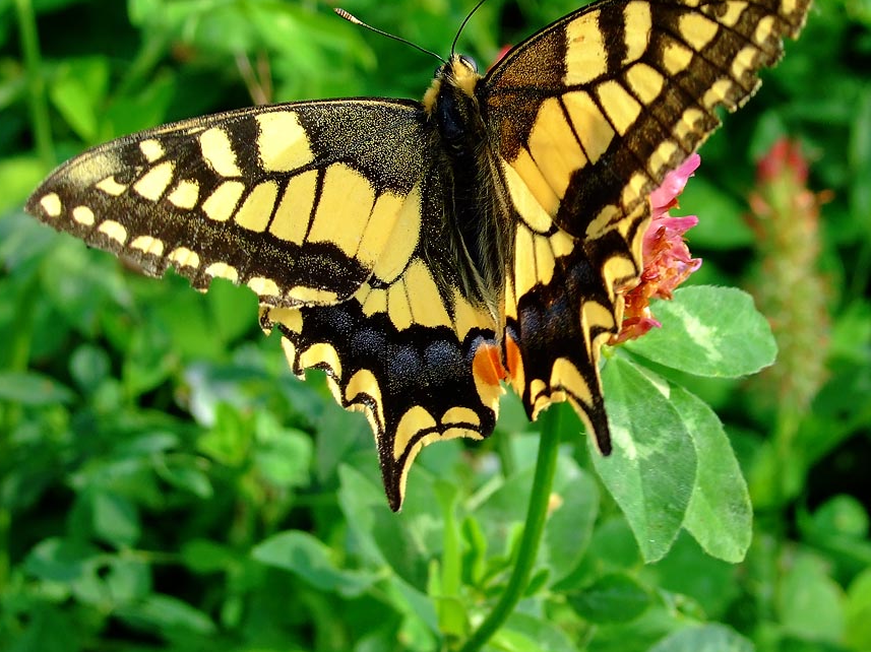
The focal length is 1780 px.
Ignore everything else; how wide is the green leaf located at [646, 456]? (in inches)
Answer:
0.4 in
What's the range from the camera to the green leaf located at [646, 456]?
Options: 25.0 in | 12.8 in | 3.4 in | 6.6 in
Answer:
6.6 in
